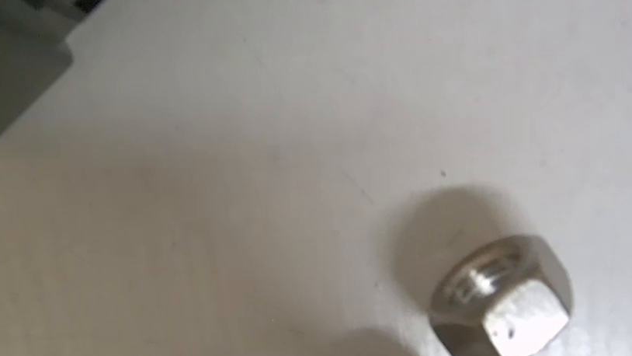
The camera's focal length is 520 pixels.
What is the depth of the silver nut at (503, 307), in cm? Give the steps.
True span: about 2.2 cm
Edge pixels: (469, 254), (533, 354)
Apparent span = sqrt((533 - 469)^2 + (354 - 254)^2) = 119 px
Distance from the camera = focal length * true span / apparent span = 520 * 2.2 / 119 = 9.6 cm
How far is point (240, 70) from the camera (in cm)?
10.3
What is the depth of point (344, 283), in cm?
11.0
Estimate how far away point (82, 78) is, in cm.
10.4
